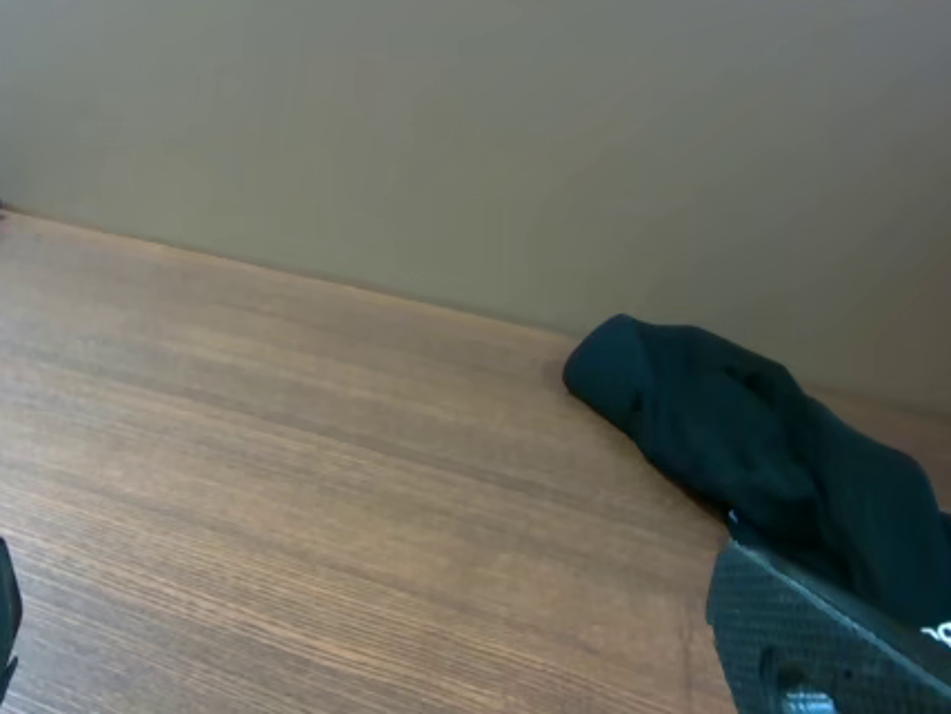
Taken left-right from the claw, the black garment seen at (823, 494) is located 22.3 cm right.
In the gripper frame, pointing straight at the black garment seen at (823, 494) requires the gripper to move down.
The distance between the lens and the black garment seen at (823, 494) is 36.2 cm.
